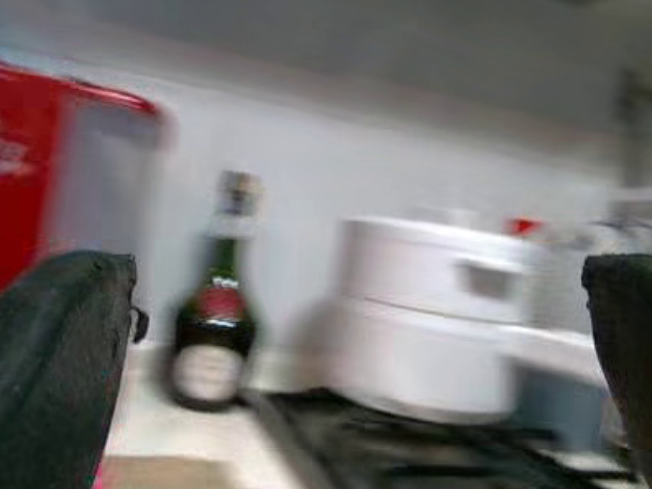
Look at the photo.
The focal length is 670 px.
1. does the point at x=335, y=466 sit closer to the lens than the point at x=283, y=383 does
(A) Yes
(B) No
A
2. Which has the lower depth value, the point at x=82, y=163 or the point at x=168, y=420?
(A) the point at x=82, y=163
(B) the point at x=168, y=420
A
3. What distance is the point at x=217, y=452 from the camera at?
(A) 164 mm
(B) 555 mm
(C) 302 mm
(D) 1020 mm
B
4. please estimate depth for the point at x=196, y=455
(A) 325 mm
(B) 543 mm
(C) 907 mm
(D) 1515 mm
B
5. Depth reading at the point at x=286, y=77?
(A) 418 mm
(B) 787 mm
B
6. Could you tell me how far apart the point at x=196, y=455 and the point at x=168, y=420 really are?
(A) 234 mm
(B) 81 mm
(C) 397 mm
(D) 137 mm
B
